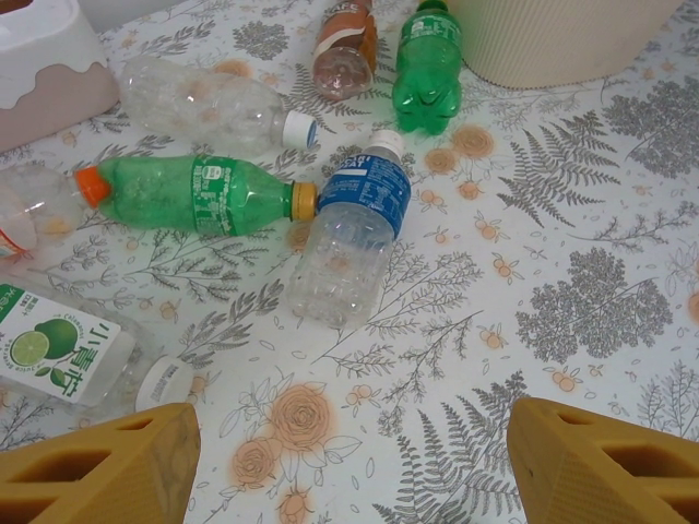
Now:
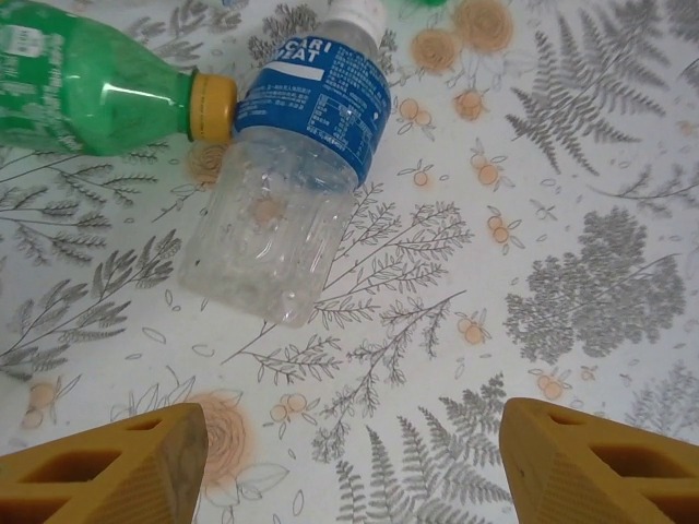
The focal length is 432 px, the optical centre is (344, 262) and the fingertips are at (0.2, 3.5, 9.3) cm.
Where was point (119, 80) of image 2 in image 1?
[255, 188]
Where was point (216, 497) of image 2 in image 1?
[310, 460]
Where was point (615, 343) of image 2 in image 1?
[615, 346]
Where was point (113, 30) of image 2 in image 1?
[252, 164]
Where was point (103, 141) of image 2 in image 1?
[242, 223]
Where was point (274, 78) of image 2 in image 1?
[339, 178]
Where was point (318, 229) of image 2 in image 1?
[371, 264]
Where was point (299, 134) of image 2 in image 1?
[355, 204]
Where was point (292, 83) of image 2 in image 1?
[349, 178]
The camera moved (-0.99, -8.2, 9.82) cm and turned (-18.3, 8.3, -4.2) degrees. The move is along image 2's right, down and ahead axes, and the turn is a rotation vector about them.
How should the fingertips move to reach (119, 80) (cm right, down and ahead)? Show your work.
Match in image 1: (255, 188)
Lens distortion: small
Corrected for the turn = (255, 188) rotated by (18.3, -8.3, 4.2) degrees = (184, 14)
Parallax in y = 14 - 80 = -66 px
Pixels from centre = 14 - 262 = -248 px
Depth = (focal length * move down - pixels from centre * move ahead) / parallax = (432 * (-8.2) - (-248) * 9.82) / (-66) = (-3542.4 - (-2435.36)) / (-66) = -1107.04 / (-66) = 16.8 cm
Right of the camera = (x - centre x) * depth / focal length = (119 - 344) * 16.8 / 432 = -8.8 cm
Down from the camera = (y - centre y) * depth / focal length = (80 - 262) * 16.8 / 432 = -7.1 cm
Offset = (right, down, depth) - fingertips = (-8.8, -7.1, 16.8) - (0.2, 3.5, 9.3) = (-9.0, -10.6, 7.5) cm
Between the fingers? no
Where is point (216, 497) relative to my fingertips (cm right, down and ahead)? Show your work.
Match in image 1: (310, 460)
Lens distortion: small
Corrected for the turn = (310, 460) rotated by (18.3, -8.3, 4.2) degrees = (242, 307)
Parallax in y = 307 - 497 = -190 px
Pixels from centre = 307 - 262 = 45 px
Depth = (focal length * move down - pixels from centre * move ahead) / parallax = (432 * (-8.2) - 45 * 9.82) / (-190) = (-3542.4 - 441.9) / (-190) = -3984.3 / (-190) = 21.0 cm
Right of the camera ≈ -6.3 cm
Down from the camera ≈ 11.6 cm
Offset = (right, down, depth) - fingertips = (-6.3, 11.6, 21.0) - (0.2, 3.5, 9.3) = (-6.5, 8.1, 11.7) cm
Between the fingers? no
